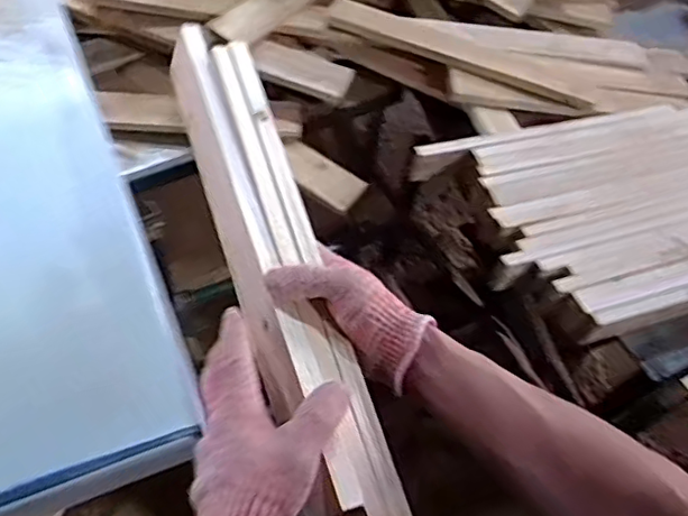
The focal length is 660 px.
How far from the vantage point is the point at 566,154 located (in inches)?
44.11

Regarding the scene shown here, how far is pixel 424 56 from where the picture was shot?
114.5 cm

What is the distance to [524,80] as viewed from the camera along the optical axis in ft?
3.709

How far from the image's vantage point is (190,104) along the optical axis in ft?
2.185

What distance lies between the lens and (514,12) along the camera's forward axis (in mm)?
1238

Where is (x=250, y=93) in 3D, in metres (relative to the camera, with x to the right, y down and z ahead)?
(-0.093, -0.163, 0.635)

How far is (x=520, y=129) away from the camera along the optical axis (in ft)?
3.733

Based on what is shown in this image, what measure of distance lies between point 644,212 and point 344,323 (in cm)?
70.1

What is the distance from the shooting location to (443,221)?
189.2cm

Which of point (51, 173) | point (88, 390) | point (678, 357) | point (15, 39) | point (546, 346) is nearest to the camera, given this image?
point (88, 390)

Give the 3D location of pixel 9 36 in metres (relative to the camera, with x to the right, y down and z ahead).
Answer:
(-0.461, -0.306, 0.850)

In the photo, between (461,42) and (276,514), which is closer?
(276,514)

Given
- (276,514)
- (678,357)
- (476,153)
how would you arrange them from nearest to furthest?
(276,514), (678,357), (476,153)

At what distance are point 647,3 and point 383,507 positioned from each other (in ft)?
4.372

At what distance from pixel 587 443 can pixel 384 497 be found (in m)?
0.149

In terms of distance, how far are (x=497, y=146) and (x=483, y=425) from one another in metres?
0.690

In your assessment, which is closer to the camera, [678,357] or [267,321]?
[267,321]

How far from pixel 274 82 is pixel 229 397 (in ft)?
2.456

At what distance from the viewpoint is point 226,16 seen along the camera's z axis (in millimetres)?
1090

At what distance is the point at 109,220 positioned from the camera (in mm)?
694

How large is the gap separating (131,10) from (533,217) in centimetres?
74.6

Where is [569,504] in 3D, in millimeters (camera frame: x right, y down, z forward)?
(157, 172, 491)

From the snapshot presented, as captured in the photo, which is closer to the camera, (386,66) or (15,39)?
(15,39)
